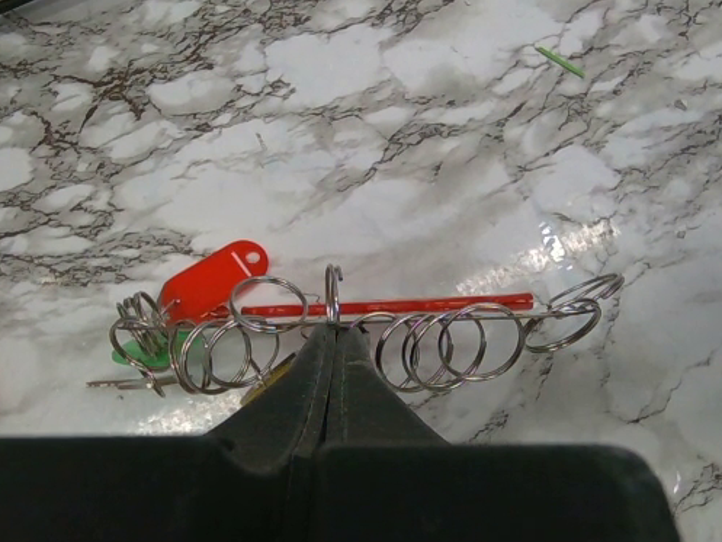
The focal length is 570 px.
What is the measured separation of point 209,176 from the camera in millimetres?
263

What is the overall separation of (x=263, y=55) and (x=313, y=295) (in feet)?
0.406

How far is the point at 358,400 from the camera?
0.095 meters

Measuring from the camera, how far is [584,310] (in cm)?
25.5

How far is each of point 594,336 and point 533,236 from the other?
2.08 inches

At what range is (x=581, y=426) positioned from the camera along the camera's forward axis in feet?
0.802

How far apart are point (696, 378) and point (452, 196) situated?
0.448ft

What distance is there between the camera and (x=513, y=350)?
0.251 m

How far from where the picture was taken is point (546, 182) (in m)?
0.272

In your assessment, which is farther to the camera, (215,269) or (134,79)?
(134,79)

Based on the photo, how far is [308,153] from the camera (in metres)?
0.269

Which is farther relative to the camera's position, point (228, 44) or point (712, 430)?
point (228, 44)

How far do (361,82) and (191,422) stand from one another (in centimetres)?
17.7

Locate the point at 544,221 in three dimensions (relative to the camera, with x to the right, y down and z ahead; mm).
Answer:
(86, -23, 267)

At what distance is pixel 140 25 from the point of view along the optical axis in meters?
0.281

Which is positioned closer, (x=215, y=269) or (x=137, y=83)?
(x=215, y=269)

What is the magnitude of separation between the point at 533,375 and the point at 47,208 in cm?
23.0

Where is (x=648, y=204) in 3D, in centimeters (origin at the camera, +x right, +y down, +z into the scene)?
(13.9, -3.2, 27.2)

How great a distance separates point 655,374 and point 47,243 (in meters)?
0.277

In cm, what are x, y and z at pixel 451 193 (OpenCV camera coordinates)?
(4.2, -3.6, 26.8)

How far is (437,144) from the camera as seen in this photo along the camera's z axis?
0.899 ft
